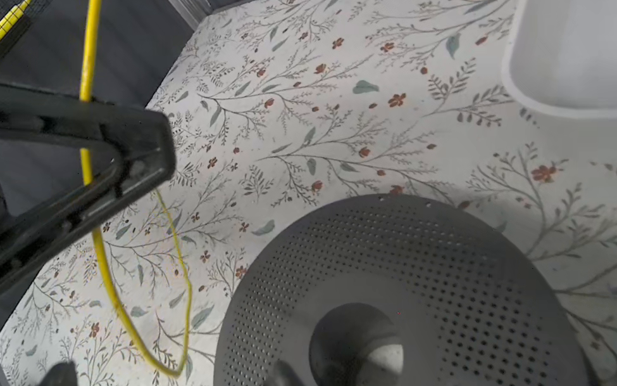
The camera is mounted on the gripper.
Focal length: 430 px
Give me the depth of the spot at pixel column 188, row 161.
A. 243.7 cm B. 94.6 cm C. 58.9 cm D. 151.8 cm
C.
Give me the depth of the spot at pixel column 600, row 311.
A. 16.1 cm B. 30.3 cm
B.
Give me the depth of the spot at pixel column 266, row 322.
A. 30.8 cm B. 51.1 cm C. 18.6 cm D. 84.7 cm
A.
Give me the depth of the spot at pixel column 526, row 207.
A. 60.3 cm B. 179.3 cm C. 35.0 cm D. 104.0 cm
C.
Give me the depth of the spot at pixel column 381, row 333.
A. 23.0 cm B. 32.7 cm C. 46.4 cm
B.
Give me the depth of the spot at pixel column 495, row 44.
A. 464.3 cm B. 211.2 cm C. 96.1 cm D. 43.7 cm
D.
